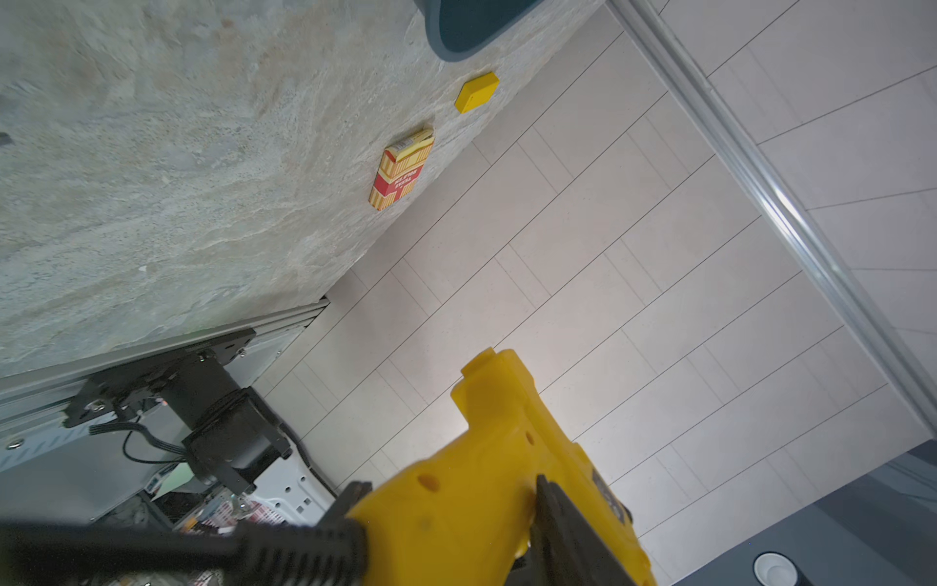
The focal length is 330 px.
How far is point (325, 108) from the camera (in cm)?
23.7
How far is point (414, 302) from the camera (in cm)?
68.0
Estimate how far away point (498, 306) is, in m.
0.667
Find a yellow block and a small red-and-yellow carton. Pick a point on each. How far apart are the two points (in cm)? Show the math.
Yellow block: at (476, 92), depth ≈ 37.5 cm
Small red-and-yellow carton: at (405, 155), depth ≈ 36.6 cm
Difference across the image ≈ 10.8 cm
Depth difference = 37.5 - 36.6 = 0.9 cm
Straight-line distance = sqrt(difference across the image^2 + depth difference^2) = sqrt(10.8^2 + 0.9^2) = 10.8 cm
